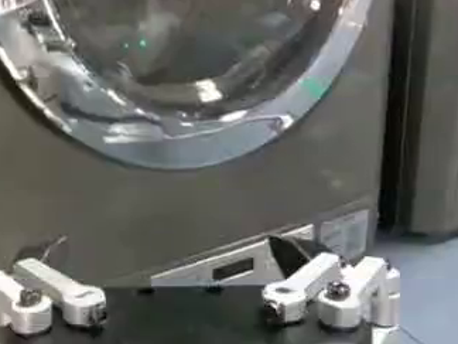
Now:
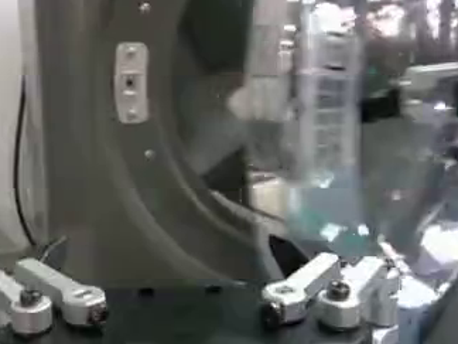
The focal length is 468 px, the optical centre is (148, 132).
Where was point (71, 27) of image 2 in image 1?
out of view
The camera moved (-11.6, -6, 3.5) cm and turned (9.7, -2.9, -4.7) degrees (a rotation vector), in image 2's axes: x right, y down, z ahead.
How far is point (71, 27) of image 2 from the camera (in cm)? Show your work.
In image 1: out of view, so can't triangulate
Depth by eye: about 45.9 cm
